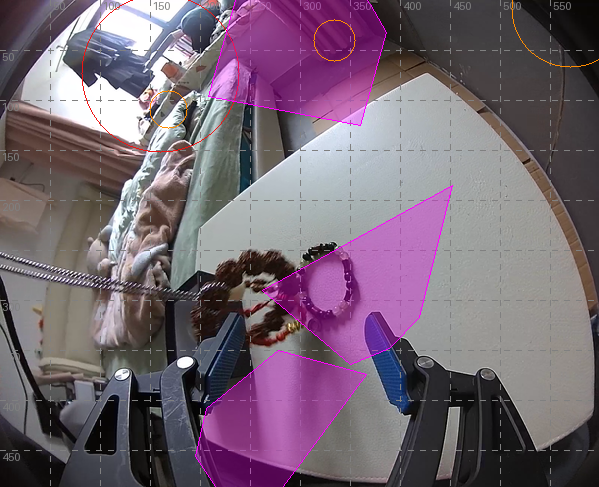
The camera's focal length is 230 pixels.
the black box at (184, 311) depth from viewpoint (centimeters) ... 29
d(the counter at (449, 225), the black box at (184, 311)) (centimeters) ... 33
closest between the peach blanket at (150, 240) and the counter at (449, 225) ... counter
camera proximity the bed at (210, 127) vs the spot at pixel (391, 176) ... spot at pixel (391, 176)
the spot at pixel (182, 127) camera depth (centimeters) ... 70
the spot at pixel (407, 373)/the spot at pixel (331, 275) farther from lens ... spot at pixel (331, 275)
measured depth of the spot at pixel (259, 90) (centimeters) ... 101
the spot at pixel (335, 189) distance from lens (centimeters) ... 22
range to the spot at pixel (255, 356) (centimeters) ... 23
